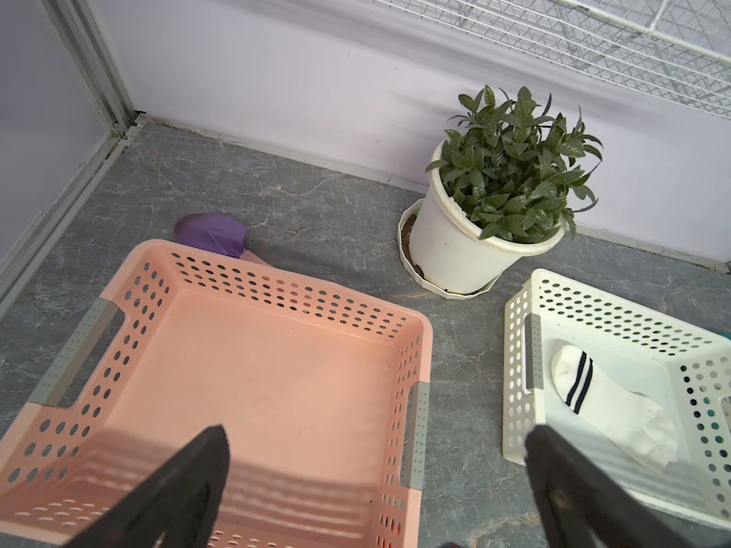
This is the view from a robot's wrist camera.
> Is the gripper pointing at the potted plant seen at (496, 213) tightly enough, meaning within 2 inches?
No
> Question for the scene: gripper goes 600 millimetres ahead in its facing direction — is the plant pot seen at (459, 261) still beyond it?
No
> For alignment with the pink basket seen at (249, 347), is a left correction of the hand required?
Yes
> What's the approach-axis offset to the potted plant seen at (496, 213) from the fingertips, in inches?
9.4 inches or so.
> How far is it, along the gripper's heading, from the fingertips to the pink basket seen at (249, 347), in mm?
210 millimetres or so.
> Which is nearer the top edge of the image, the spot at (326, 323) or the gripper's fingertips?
The spot at (326, 323) is nearer the top of the image than the gripper's fingertips.
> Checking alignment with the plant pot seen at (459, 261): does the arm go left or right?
Right, as far as I can tell.
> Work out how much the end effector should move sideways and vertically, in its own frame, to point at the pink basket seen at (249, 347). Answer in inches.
Move 5.3 inches left and 5.5 inches down.
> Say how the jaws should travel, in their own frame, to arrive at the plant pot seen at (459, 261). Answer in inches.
The gripper should go 4.2 inches right, 2.7 inches down and 10.6 inches forward.
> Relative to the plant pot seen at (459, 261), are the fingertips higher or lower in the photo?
The fingertips are lower in the photo.
